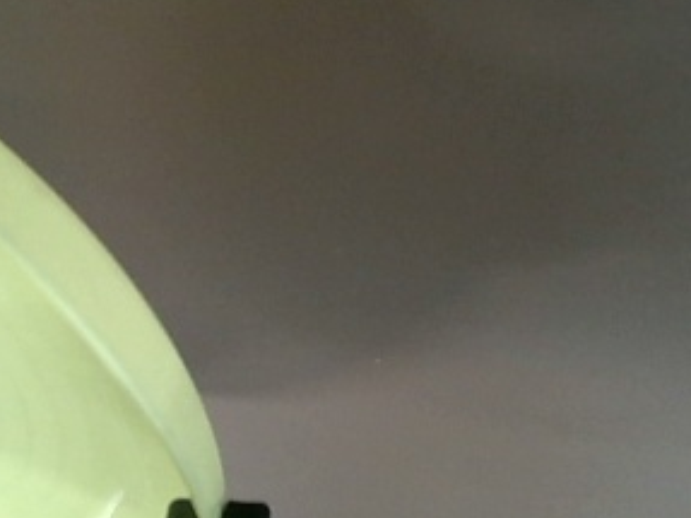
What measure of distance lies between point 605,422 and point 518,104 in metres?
0.12

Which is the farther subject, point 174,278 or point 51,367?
point 174,278

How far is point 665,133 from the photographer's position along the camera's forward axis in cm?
23.0

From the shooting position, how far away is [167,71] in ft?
0.81

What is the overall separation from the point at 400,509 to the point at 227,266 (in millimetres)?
120

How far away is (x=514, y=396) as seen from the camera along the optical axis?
0.970 feet

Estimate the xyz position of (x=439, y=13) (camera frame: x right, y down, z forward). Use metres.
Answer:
(0.022, -0.059, 0.222)

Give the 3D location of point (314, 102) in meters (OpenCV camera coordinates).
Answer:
(-0.008, -0.041, 0.243)

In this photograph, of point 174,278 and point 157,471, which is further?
point 174,278

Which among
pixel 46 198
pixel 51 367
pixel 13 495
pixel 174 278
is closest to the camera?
pixel 46 198

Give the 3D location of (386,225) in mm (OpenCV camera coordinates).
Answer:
(11, -10, 264)

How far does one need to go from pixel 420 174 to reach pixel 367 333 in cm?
6.3

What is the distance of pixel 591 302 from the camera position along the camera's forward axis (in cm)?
26.7

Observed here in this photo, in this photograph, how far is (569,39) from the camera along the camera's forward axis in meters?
0.22

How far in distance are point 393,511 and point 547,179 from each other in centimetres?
15.5

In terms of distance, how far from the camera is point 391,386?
0.999ft

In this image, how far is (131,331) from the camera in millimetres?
134

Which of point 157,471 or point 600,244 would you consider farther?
point 600,244

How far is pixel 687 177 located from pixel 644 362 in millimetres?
64

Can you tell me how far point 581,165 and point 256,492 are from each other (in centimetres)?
18.7

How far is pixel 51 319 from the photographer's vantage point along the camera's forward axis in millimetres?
155

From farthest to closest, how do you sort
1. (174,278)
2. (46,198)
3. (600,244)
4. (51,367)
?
(174,278) > (600,244) > (51,367) > (46,198)

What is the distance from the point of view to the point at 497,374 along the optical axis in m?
0.29
